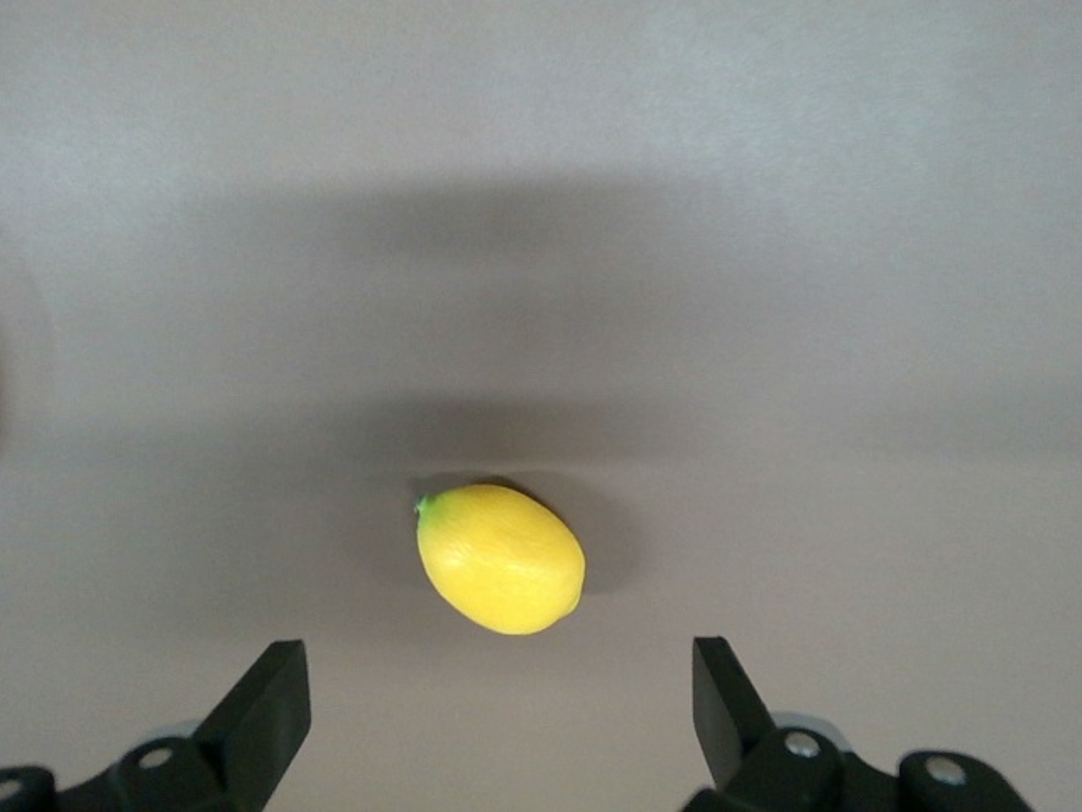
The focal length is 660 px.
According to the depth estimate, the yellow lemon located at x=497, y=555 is 285 millimeters from the camera.
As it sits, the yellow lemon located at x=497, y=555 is 51 millimeters tall.
